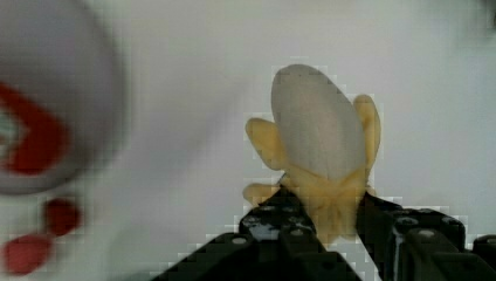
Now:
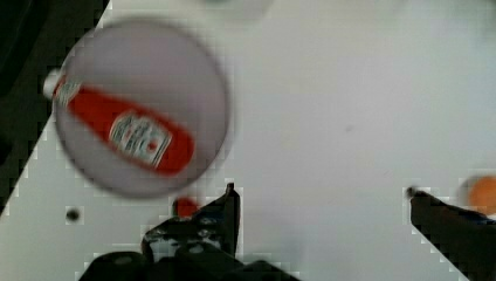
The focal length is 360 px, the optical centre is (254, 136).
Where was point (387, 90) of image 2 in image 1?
out of view
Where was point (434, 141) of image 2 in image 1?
out of view
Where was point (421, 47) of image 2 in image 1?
out of view
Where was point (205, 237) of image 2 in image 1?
on the gripper
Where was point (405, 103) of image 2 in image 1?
out of view
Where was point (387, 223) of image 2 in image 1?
out of view
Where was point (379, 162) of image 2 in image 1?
out of view
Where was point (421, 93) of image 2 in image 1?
out of view
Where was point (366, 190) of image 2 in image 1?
out of view
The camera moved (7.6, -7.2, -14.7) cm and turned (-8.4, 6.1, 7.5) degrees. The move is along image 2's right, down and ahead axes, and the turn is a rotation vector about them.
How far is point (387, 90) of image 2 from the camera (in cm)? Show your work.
In image 1: out of view, so can't triangulate
Depth by eye ~ 51.5 cm
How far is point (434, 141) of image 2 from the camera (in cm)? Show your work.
In image 1: out of view, so can't triangulate
Depth by eye ~ 51.8 cm
